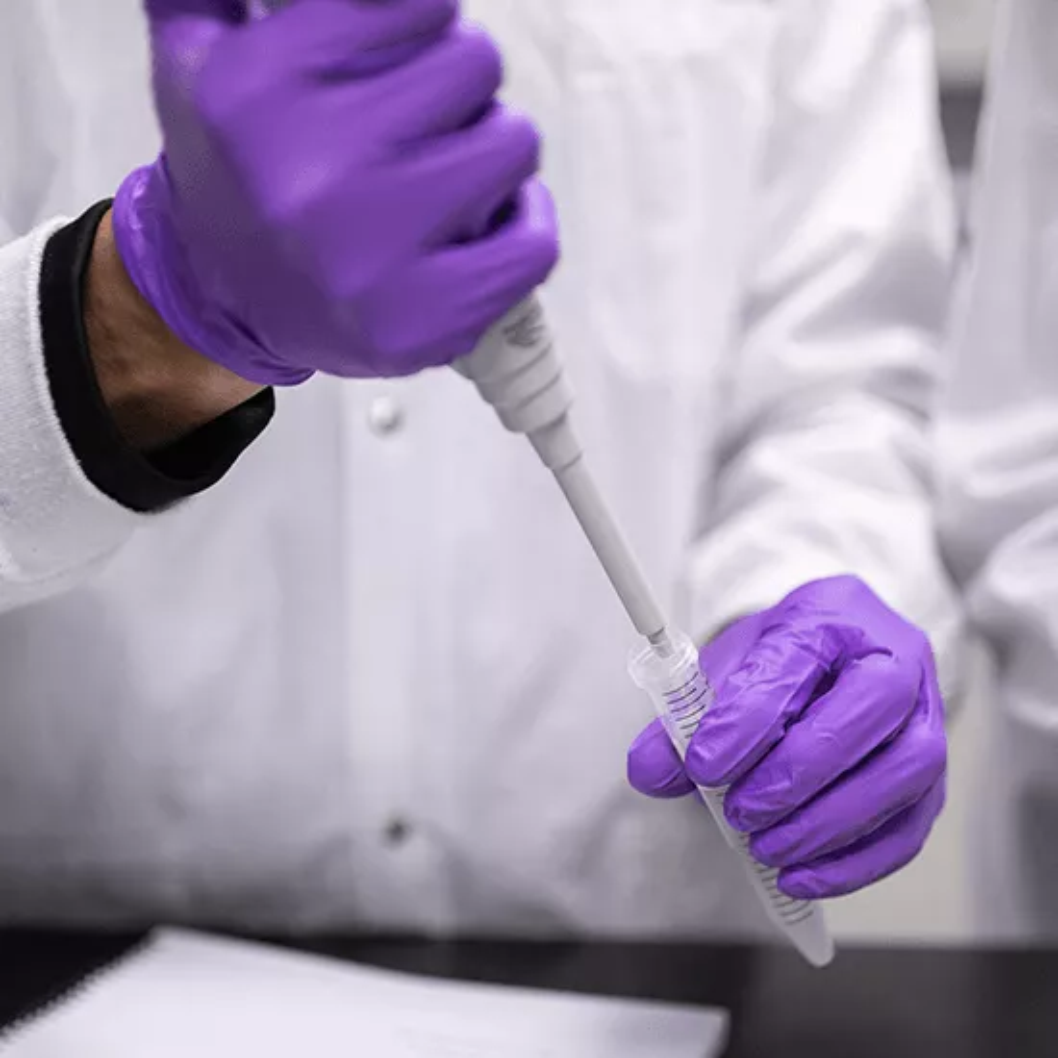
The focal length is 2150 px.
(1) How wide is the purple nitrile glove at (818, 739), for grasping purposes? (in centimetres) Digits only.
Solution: 10
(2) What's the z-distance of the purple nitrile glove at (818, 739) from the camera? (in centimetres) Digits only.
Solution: 67
